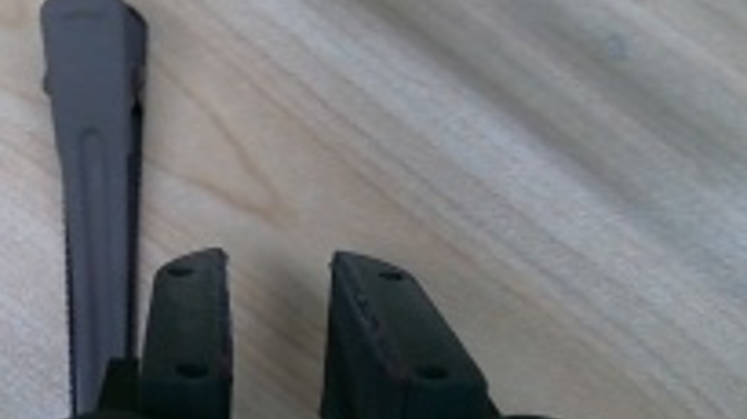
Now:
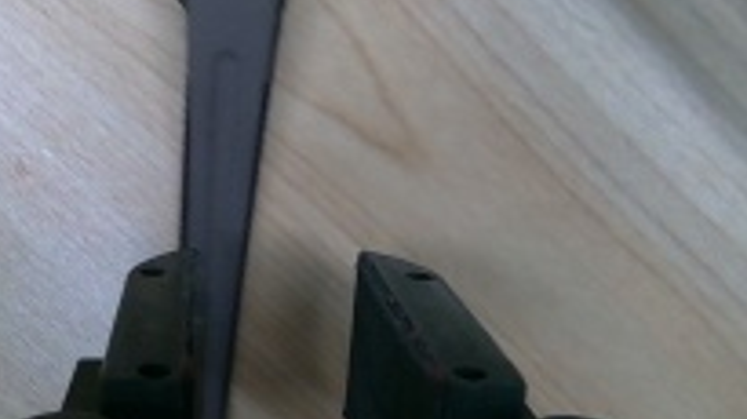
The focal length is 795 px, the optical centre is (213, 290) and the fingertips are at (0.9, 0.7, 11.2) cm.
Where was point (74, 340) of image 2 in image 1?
out of view
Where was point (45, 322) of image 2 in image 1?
out of view
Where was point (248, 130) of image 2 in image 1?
[119, 201]
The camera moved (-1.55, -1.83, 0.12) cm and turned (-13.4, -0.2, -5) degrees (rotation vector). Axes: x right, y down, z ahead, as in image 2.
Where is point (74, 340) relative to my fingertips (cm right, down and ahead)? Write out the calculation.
In image 1: out of view, so can't triangulate
Depth by eye ≈ 12.1 cm
Right of the camera = (x − centre x) × depth ÷ focal length = (74 − 213) × 12.1 ÷ 795 = -2.1 cm
Down from the camera = (y − centre y) × depth ÷ focal length = (340 − 290) × 12.1 ÷ 795 = 0.8 cm
Offset = (right, down, depth) − fingertips = (-2.1, 0.8, 12.1) − (0.9, 0.7, 11.2) = (-3.0, 0.1, 0.9) cm
Would closing now pinch that exact spot? maybe
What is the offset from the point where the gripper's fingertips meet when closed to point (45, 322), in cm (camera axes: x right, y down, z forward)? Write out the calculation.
In image 1: out of view, so can't triangulate
Depth by eye ≈ 12.1 cm
Right of the camera = (x − centre x) × depth ÷ focal length = (45 − 213) × 12.1 ÷ 795 = -2.6 cm
Down from the camera = (y − centre y) × depth ÷ focal length = (322 − 290) × 12.1 ÷ 795 = 0.5 cm
Offset = (right, down, depth) − fingertips = (-2.6, 0.5, 12.1) − (0.9, 0.7, 11.2) = (-3.5, -0.2, 0.9) cm
Would closing now pinch that exact spot? maybe
